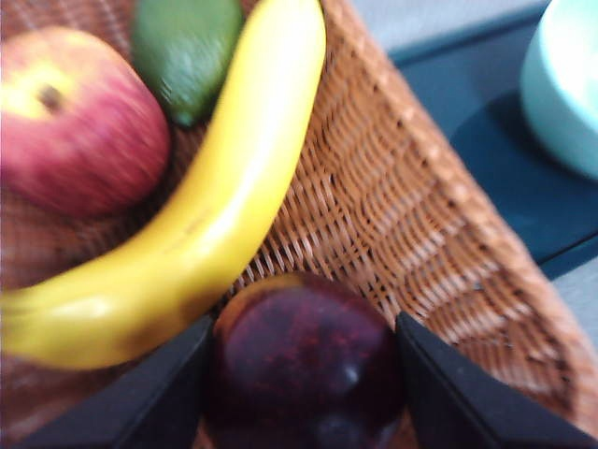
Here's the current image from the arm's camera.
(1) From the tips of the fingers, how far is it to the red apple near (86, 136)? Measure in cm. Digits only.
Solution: 10.7
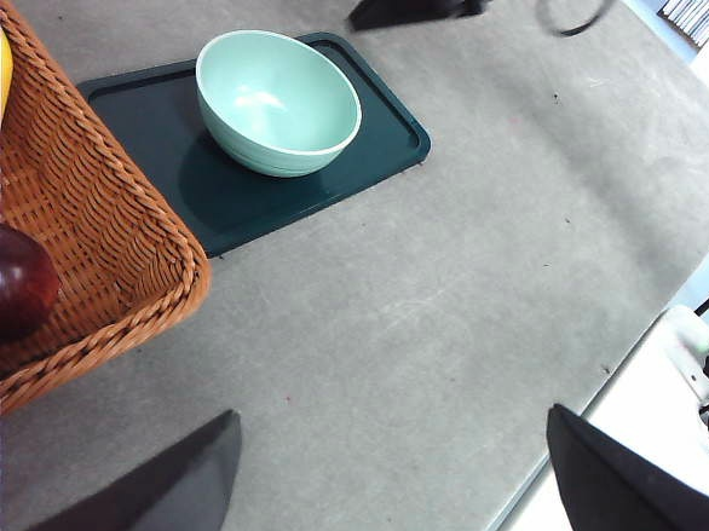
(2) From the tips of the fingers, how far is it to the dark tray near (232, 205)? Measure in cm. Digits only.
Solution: 31.9
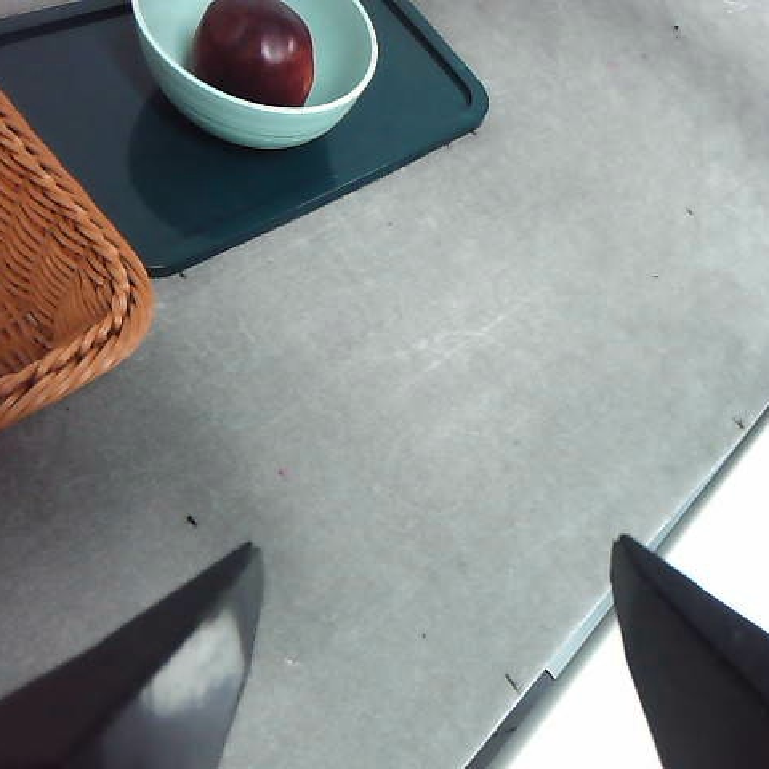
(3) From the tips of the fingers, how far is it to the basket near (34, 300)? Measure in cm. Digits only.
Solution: 25.8
